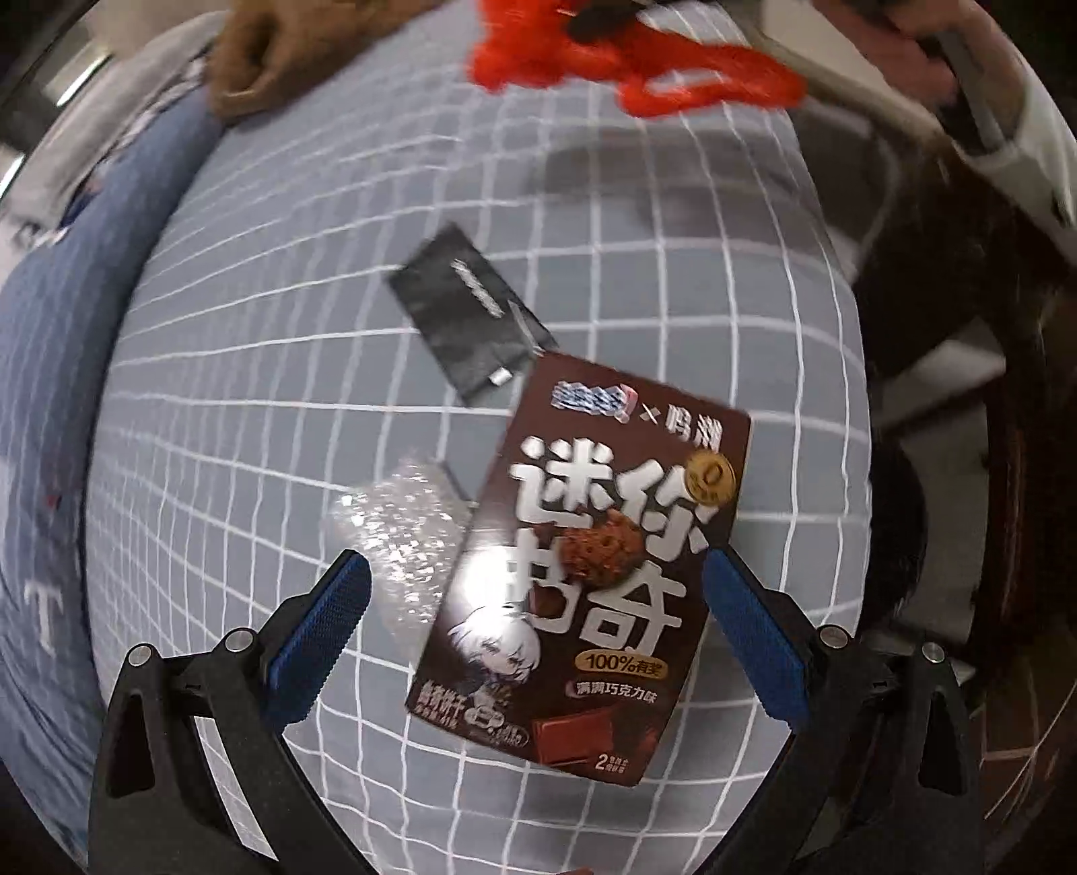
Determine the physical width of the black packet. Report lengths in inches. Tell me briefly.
About 2.3 inches, judging by the image.
